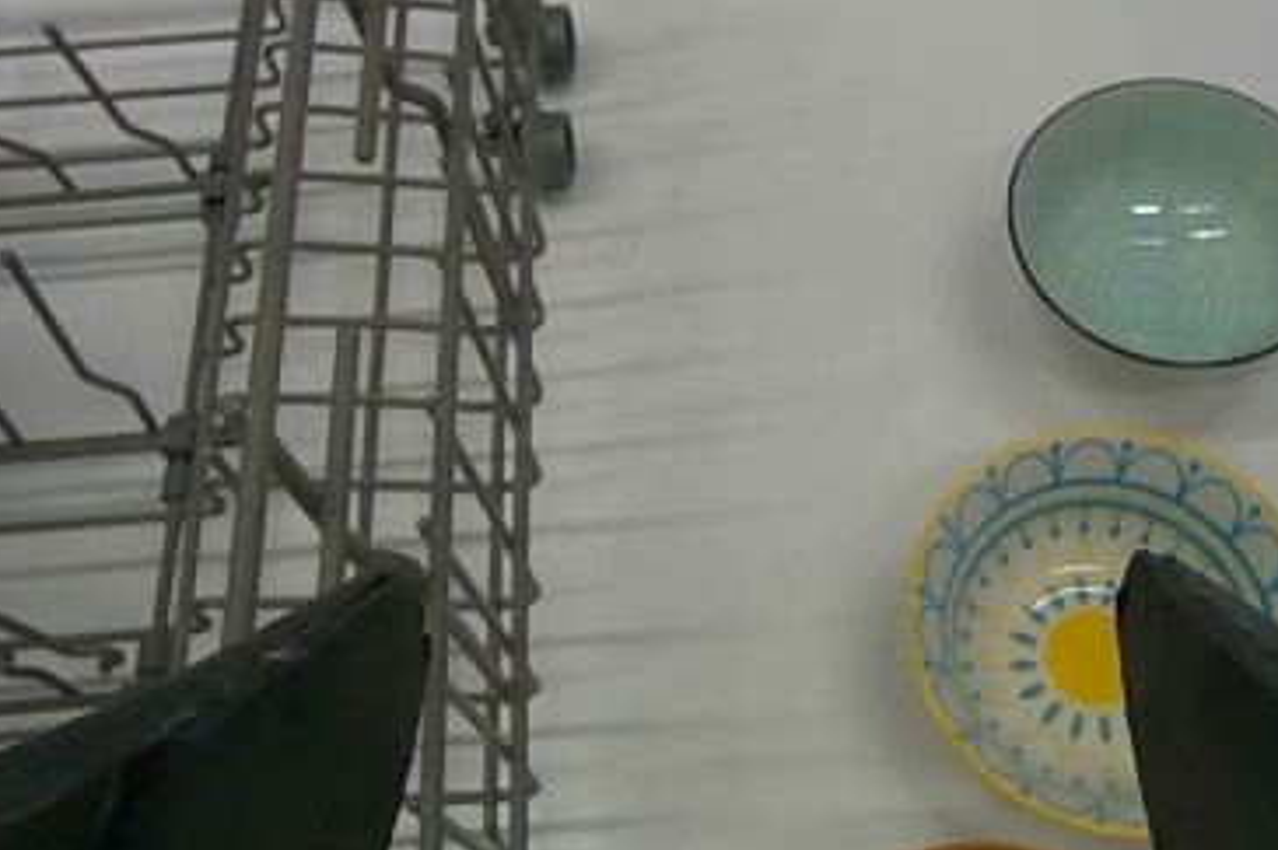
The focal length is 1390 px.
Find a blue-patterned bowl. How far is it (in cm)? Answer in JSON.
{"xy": [1027, 550], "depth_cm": 44.2}
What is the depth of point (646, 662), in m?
0.44
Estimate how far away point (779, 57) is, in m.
0.55
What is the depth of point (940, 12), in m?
0.56
